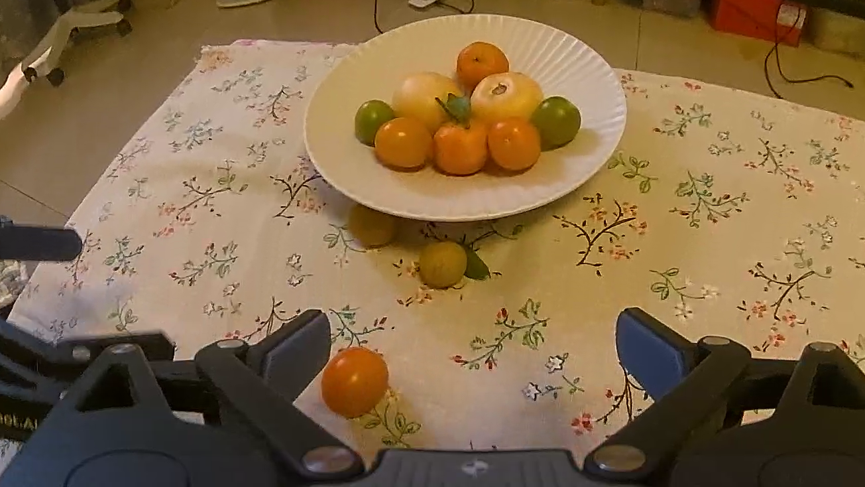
Of the white ribbed plate and the floral cloth at (759,221), the one with the larger depth is the white ribbed plate.
The width of the orange fruit at (512,137) is 30 mm.
Relative to the camera, the orange fruit at (512,137) sits at a depth of 280 mm.
The green leaf at (475,266) has a depth from the camera of 276 mm.
